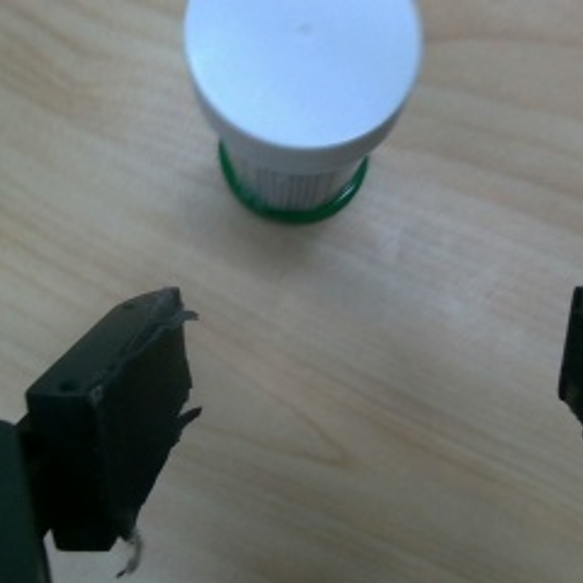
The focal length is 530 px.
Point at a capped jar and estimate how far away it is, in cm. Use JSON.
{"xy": [302, 93], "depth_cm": 8.7}
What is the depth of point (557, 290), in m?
0.144
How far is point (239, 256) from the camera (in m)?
0.136
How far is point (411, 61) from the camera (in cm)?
9.0
